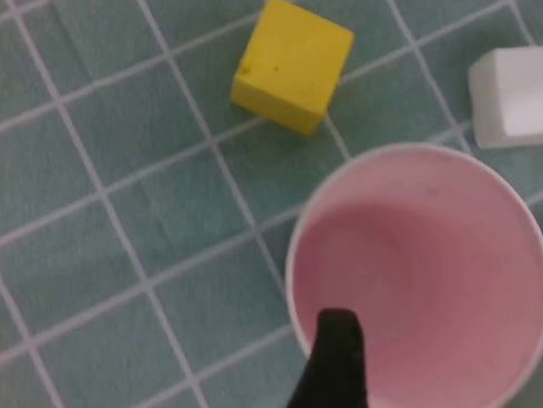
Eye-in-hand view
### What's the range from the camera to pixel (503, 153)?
0.300 metres

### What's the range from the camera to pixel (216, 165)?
0.288 metres

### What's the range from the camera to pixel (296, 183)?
0.290 metres

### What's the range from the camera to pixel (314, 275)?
0.270 metres

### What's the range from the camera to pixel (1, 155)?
0.281 metres

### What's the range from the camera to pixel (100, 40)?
0.293 metres

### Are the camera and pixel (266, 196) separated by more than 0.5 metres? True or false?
False

